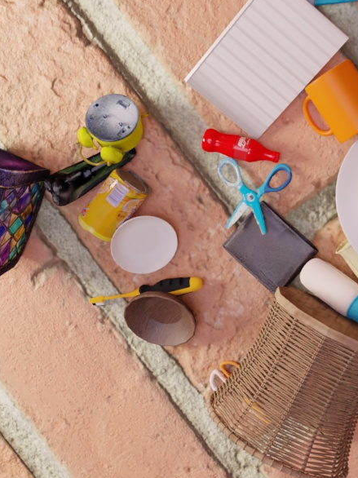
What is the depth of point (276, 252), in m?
1.141
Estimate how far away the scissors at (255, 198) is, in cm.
114.4
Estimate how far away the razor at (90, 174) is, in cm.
117.0
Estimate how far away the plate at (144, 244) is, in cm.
117.6
